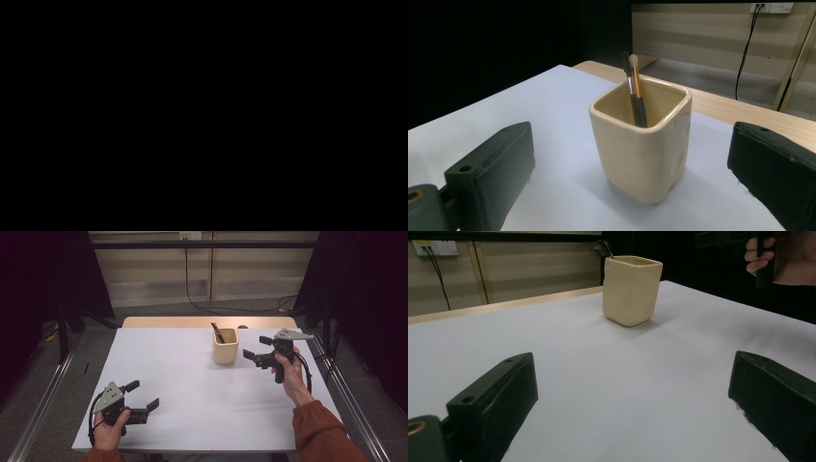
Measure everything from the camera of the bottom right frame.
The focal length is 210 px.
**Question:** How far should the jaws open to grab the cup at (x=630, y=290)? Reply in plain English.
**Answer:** Around 0.097 m, I'd say.

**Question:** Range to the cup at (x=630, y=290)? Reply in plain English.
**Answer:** It's 0.341 m away.

